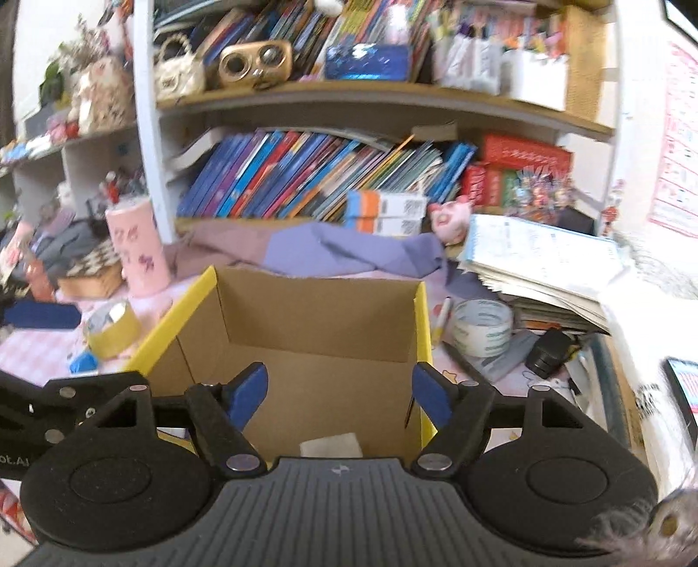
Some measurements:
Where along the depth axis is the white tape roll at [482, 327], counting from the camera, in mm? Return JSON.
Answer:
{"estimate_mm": 357}
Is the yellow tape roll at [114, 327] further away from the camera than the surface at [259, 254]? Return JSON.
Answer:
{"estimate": false}
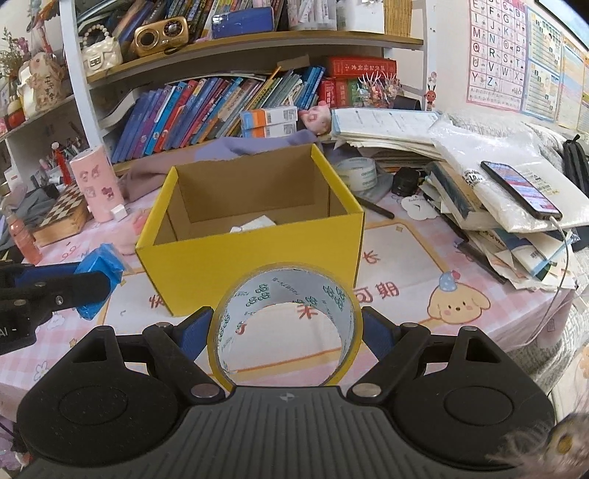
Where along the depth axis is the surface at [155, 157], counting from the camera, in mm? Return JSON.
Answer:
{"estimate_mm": 626}
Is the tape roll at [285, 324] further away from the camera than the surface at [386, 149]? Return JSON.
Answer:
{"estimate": false}
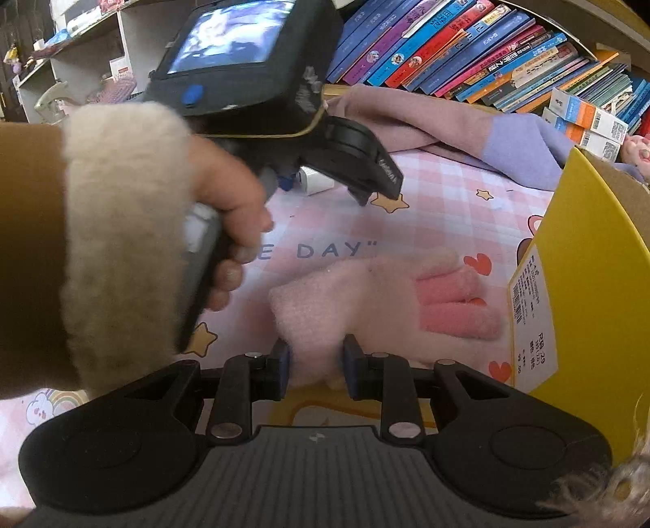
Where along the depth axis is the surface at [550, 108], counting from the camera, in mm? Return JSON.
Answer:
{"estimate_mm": 307}
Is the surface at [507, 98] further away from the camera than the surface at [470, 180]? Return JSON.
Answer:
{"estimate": true}
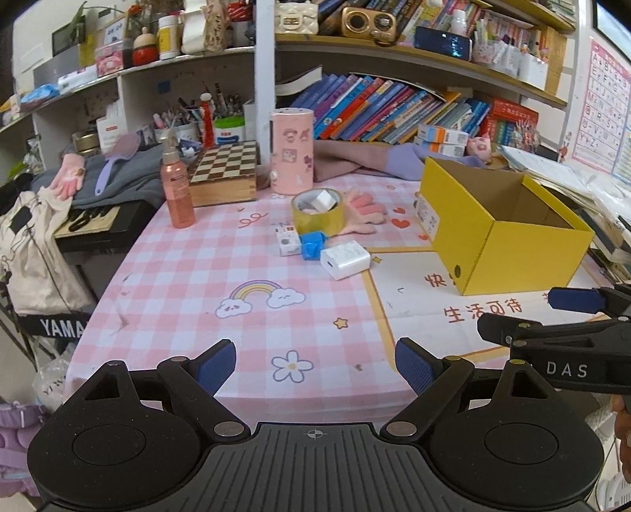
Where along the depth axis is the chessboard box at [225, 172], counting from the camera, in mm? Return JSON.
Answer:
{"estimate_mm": 524}
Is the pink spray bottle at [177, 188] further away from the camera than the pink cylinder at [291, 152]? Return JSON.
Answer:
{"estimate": false}
